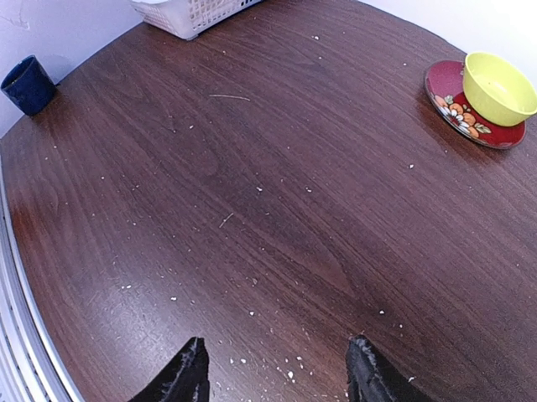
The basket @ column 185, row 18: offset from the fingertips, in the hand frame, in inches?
Left: 5.3 inches / up: 7.7 inches / forward: 15.0 inches
